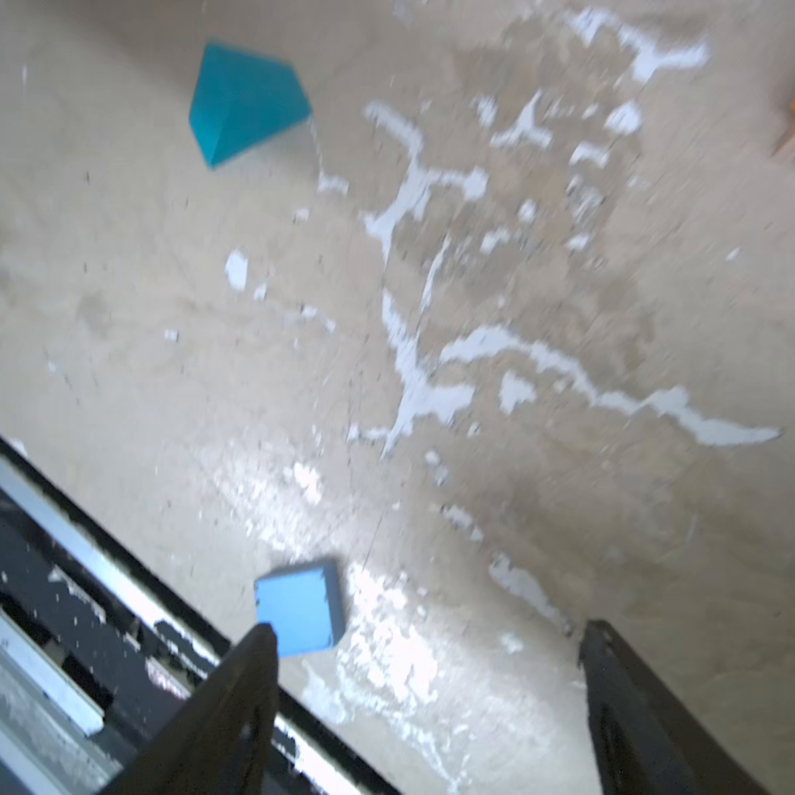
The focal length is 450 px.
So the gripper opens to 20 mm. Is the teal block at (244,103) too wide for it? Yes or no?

Yes

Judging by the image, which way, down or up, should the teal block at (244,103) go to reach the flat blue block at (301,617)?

Down

